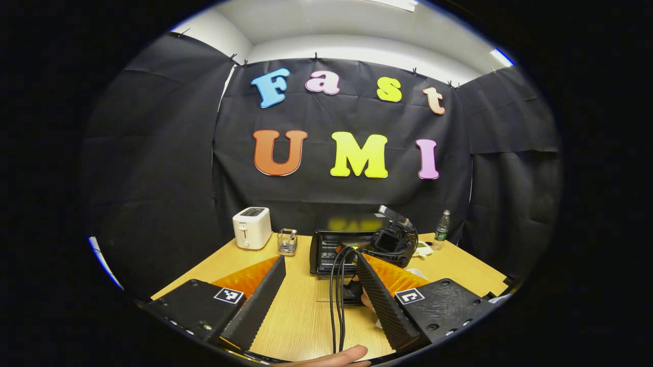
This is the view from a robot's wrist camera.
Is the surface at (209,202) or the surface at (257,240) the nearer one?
surface at (257,240)
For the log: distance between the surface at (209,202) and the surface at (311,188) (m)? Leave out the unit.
0.589
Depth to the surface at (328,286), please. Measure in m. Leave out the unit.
0.389
